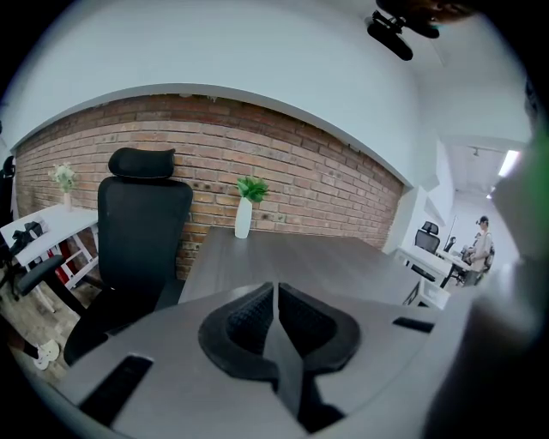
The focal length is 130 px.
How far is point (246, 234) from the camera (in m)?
0.638
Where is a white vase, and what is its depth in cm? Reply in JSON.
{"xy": [243, 221], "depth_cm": 60.4}
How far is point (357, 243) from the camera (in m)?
0.912
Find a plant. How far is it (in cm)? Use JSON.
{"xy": [252, 189], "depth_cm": 56.1}
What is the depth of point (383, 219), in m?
1.123
